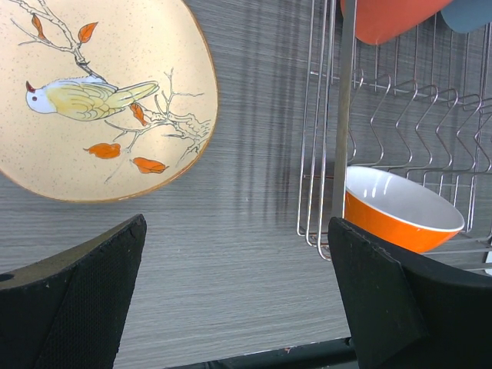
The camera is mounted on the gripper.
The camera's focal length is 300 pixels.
**Question:** left or right of the gripper, the orange bowl @ (395, 222)?
a: left
b: right
**Answer:** b

**Question:** Ignoring left-right and up-down, how far ahead of the fingers along the approach axis is the cream floral plate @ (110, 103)?
a: 0.065 meters
b: 0.142 meters
**Answer:** b

**Question:** Would you say the cream floral plate is left or right of the gripper?
a: left
b: right
**Answer:** a

**Question:** how far ahead of the gripper tips is the orange bowl @ (395, 222) along its axis
a: 0.047 meters
b: 0.177 meters
c: 0.091 meters
**Answer:** a

